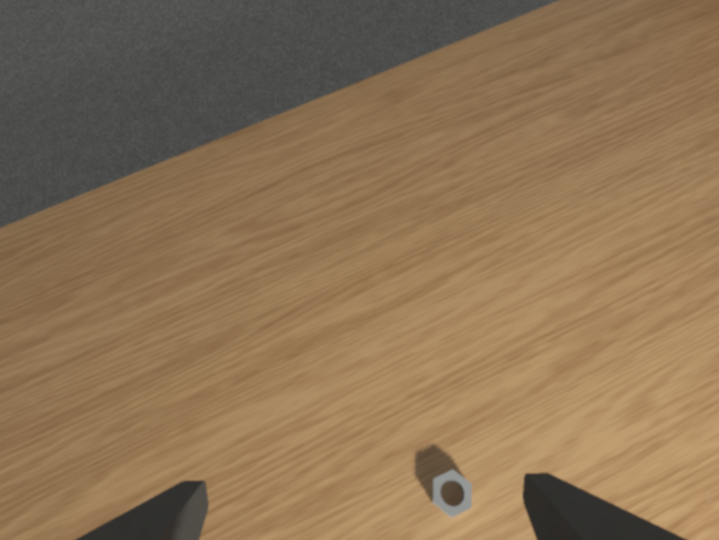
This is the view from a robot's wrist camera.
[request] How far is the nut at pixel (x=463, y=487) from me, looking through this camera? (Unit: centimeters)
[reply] 36.4 cm from the camera.
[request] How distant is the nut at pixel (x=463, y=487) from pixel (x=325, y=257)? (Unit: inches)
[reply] Roughly 11.1 in in a straight line.
